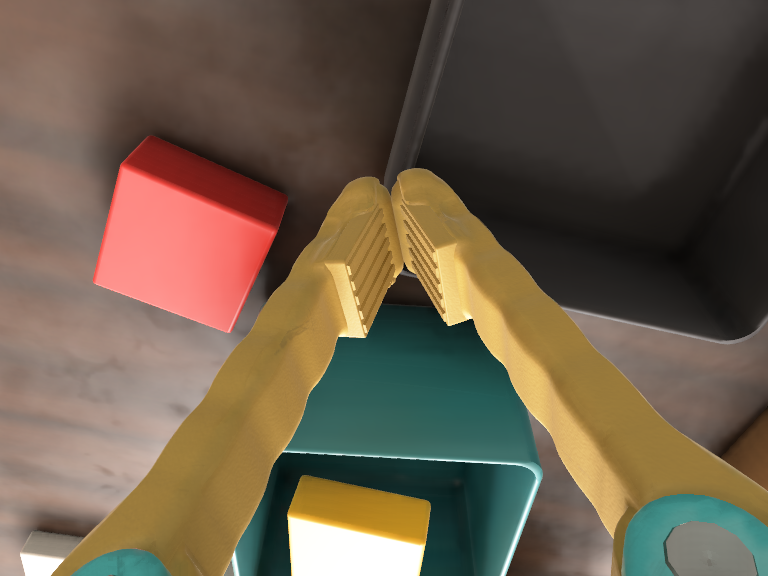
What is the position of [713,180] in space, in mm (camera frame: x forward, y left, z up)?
(227, -134, 44)

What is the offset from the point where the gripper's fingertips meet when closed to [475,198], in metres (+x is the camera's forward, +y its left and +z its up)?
(0.059, -0.034, 0.016)

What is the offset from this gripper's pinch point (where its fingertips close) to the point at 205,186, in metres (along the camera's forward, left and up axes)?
(0.037, 0.072, 0.017)

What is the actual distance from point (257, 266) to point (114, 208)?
0.185ft

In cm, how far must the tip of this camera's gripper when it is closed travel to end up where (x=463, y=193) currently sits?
6.7

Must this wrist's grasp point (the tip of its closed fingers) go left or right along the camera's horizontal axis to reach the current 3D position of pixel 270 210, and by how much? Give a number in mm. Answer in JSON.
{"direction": "left", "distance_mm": 49}

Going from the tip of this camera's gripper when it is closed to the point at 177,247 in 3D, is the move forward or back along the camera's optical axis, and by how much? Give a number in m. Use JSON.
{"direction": "forward", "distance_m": 0.044}

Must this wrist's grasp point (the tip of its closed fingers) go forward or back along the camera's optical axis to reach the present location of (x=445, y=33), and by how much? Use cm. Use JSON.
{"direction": "back", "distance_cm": 3.1}

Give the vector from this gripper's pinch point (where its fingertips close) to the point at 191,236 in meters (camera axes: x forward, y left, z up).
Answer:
(0.041, 0.078, -0.002)

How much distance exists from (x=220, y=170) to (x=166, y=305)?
61mm

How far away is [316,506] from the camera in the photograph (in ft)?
0.659

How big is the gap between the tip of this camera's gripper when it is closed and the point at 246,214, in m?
0.067

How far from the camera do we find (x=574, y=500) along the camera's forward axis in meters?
0.363

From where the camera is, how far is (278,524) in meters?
0.319

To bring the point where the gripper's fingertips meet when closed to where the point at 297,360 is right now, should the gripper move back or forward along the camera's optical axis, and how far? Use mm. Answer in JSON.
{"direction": "back", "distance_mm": 50}

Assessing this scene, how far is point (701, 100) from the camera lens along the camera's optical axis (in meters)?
0.209

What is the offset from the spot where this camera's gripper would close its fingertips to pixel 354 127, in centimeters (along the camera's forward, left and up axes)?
(4.5, 1.6, 4.1)

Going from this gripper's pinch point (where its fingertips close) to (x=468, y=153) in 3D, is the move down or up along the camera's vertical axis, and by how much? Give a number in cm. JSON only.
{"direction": "up", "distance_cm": 3.2}

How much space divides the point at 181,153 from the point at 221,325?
7.3 centimetres

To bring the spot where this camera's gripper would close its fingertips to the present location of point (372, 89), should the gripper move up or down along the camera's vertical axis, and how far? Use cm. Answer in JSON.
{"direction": "up", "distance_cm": 5.3}
